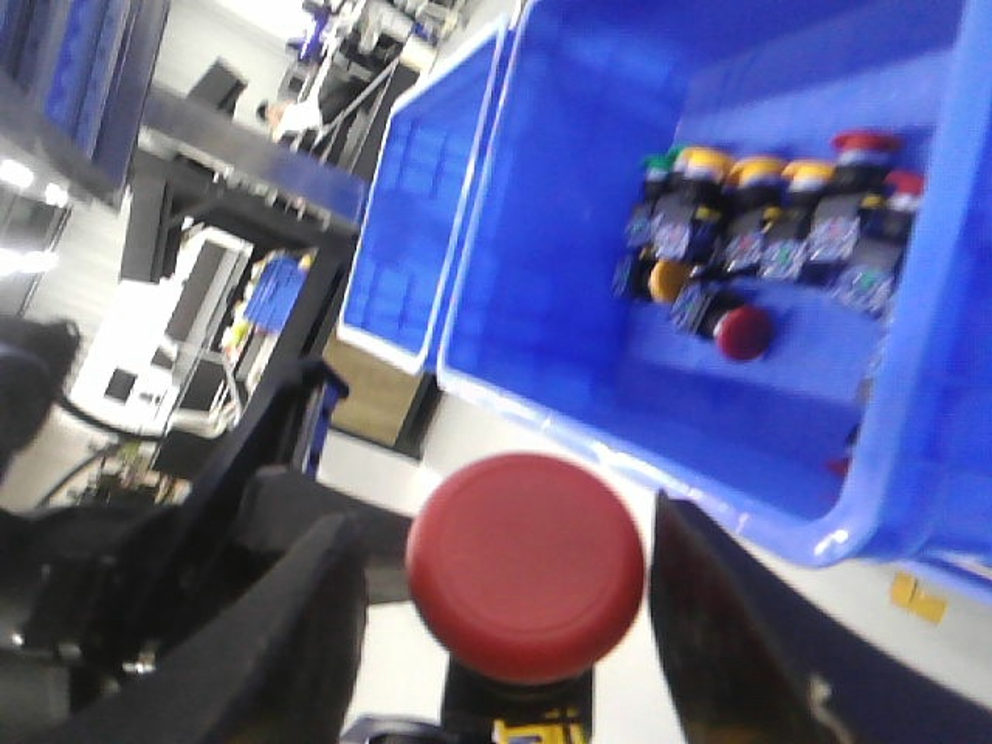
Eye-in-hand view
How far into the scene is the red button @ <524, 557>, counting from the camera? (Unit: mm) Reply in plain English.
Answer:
Relative to the camera, the red button @ <524, 557> sits at a depth of 109 millimeters.
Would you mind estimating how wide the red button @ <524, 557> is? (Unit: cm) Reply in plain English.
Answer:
The red button @ <524, 557> measures 3.3 centimeters across.
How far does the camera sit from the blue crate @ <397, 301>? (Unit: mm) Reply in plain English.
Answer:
The distance from the camera to the blue crate @ <397, 301> is 1004 millimeters.
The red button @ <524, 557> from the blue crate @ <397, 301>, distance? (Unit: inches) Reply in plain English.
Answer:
The straight-line distance between the red button @ <524, 557> and the blue crate @ <397, 301> is 35.9 inches.
